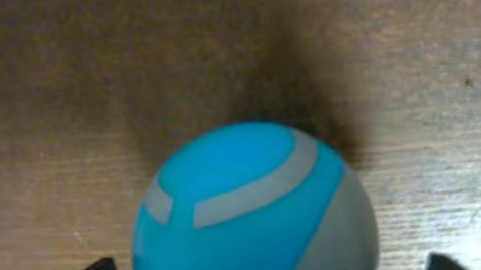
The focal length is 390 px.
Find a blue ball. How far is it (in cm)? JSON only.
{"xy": [256, 246], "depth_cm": 7.2}
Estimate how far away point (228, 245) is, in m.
0.07
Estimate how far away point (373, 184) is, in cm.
12.4
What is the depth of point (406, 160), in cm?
12.1
